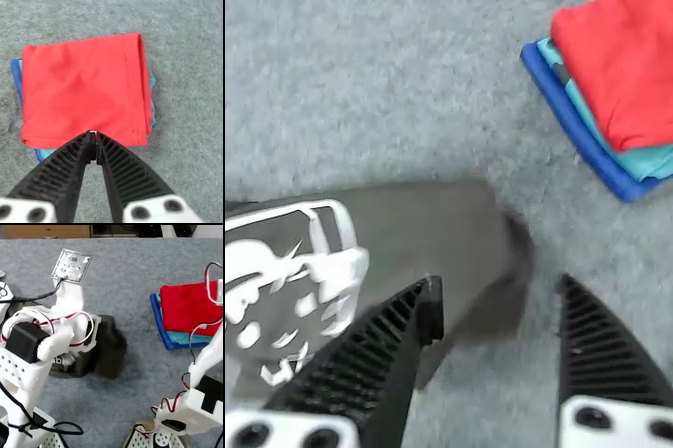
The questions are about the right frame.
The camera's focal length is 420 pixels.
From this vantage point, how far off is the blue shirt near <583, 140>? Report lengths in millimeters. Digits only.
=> 322
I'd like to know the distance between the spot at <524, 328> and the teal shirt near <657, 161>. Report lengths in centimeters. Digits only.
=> 16
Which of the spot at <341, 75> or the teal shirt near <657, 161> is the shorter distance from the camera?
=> teal shirt near <657, 161>
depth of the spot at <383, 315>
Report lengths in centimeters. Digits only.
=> 11
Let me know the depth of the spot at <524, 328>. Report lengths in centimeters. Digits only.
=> 31
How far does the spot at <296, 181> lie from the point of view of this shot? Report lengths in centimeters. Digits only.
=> 34
